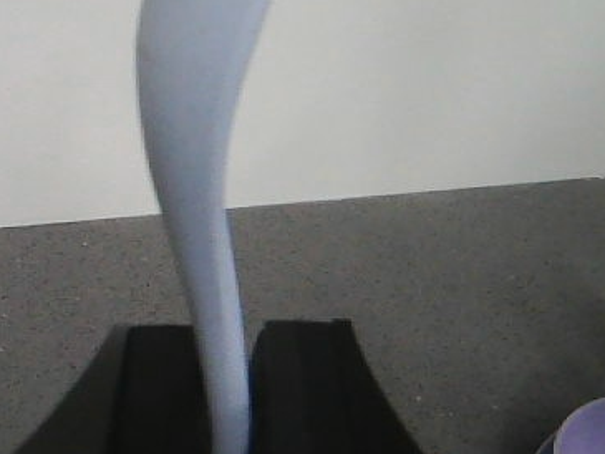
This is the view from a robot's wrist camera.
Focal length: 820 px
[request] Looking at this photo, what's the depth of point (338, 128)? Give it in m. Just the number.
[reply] 0.716
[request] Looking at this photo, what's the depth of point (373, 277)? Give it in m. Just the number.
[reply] 0.654
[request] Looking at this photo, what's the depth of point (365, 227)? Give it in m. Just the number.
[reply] 0.715
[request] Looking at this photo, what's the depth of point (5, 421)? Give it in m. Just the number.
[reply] 0.485
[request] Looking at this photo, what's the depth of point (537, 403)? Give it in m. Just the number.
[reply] 0.551
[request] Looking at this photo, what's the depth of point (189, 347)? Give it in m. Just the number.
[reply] 0.103
